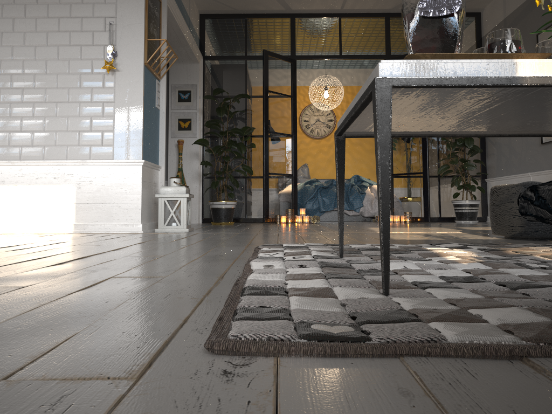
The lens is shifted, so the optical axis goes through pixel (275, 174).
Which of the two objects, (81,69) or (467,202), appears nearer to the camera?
(81,69)

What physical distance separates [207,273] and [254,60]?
18.8 ft

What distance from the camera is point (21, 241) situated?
9.67 ft

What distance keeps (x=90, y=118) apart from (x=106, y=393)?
3746 millimetres

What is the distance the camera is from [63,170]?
154 inches

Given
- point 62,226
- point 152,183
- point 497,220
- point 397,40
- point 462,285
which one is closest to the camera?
point 462,285

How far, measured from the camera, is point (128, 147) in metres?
3.90

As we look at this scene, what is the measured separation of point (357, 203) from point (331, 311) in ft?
20.6

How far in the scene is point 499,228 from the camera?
9.79ft

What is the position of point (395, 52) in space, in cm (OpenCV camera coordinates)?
(172, -175, 682)

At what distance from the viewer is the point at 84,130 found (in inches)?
154

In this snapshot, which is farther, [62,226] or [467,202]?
[467,202]

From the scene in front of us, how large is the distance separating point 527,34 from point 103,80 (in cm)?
474

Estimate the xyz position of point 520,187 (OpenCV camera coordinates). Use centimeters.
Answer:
(146, 8, 284)

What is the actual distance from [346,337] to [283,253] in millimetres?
1155

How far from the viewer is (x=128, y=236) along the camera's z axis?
3.37m

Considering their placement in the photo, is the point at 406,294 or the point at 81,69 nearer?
the point at 406,294

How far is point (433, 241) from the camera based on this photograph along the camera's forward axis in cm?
279

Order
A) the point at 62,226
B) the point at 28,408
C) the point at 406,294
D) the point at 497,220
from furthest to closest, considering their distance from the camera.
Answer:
the point at 62,226, the point at 497,220, the point at 406,294, the point at 28,408

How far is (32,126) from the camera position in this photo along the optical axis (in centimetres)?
392

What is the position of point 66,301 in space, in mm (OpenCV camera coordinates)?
(-442, 267, 1006)

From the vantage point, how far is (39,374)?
0.57 metres

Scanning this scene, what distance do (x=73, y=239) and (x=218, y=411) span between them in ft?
9.77
